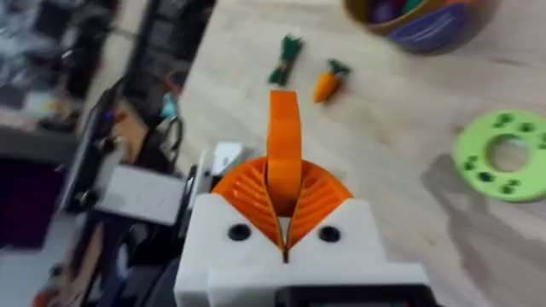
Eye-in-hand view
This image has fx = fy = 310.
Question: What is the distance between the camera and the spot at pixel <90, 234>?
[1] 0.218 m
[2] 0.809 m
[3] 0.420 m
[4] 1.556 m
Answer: [4] 1.556 m

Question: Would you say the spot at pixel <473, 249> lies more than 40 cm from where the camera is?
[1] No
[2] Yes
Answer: [1] No

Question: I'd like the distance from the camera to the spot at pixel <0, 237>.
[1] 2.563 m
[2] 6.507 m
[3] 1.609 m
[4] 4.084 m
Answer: [3] 1.609 m

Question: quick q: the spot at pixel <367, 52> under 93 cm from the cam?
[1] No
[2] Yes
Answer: [2] Yes

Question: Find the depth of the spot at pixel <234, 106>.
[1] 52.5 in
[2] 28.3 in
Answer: [2] 28.3 in

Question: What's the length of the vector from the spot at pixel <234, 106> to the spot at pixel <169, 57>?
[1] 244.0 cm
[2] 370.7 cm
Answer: [1] 244.0 cm

